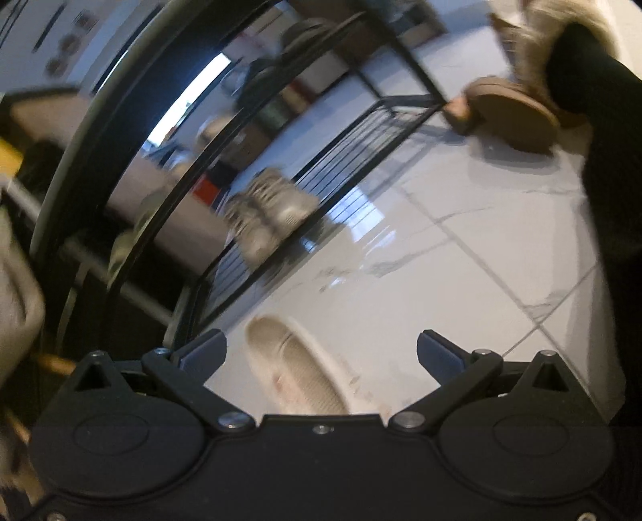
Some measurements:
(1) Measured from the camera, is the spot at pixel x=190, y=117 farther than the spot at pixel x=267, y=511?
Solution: Yes
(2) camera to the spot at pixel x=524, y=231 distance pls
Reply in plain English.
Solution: I'd estimate 23.4cm.
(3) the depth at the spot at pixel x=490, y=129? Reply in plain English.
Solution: It's about 35.9cm away.
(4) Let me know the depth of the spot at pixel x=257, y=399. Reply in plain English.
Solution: Maybe 38.1cm.
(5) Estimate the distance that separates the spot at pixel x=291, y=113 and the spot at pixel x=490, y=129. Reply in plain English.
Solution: About 283.2cm.
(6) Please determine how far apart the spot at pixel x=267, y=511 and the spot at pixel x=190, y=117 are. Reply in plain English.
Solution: About 353.1cm.
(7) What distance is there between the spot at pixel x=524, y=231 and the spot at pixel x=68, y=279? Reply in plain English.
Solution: ~96.4cm
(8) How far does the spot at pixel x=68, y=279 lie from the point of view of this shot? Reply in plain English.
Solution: Its depth is about 59.8cm.
